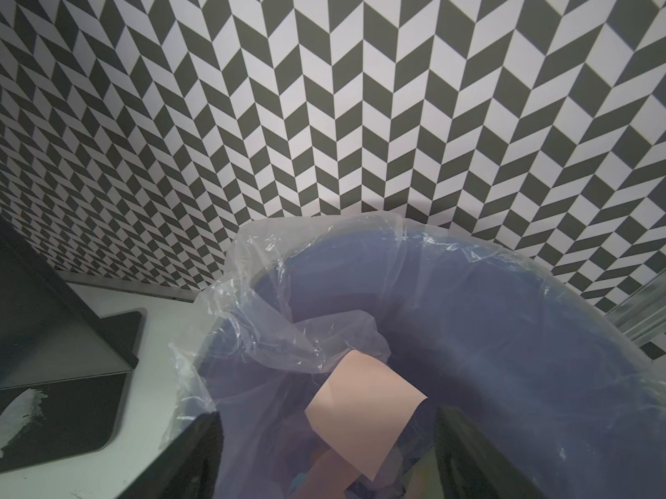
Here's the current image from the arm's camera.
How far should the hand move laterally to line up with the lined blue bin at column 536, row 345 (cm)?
15 right
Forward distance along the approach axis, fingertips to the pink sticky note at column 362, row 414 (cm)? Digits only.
8
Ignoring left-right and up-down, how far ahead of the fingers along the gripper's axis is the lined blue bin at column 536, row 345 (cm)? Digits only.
8
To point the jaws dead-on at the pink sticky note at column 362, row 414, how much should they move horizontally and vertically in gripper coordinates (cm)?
4 right, 11 down
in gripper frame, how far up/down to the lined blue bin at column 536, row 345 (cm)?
4 down
